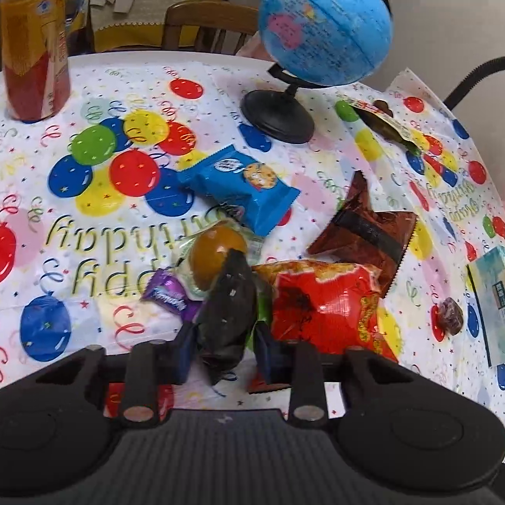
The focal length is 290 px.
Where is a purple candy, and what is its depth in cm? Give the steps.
Position in the image: (165, 290)
Opposite edges: (166, 309), (180, 283)
Span in pixels = sqrt((180 - 166)^2 + (309 - 283)^2) = 30 px
Physical span: about 2.0 cm
Depth = focal length * physical span / span in pixels = 290 * 2.0 / 30 = 19.3 cm
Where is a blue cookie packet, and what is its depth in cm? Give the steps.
Position in the image: (247, 188)
Opposite edges: (201, 160), (284, 214)
Span in pixels = sqrt((284 - 201)^2 + (214 - 160)^2) = 99 px
Physical span: about 7.9 cm
Depth = focal length * physical span / span in pixels = 290 * 7.9 / 99 = 23.1 cm
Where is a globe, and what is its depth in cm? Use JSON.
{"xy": [327, 42], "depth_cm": 18.3}
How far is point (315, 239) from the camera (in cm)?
25.3
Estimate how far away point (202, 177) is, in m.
0.218
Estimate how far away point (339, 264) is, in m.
0.179
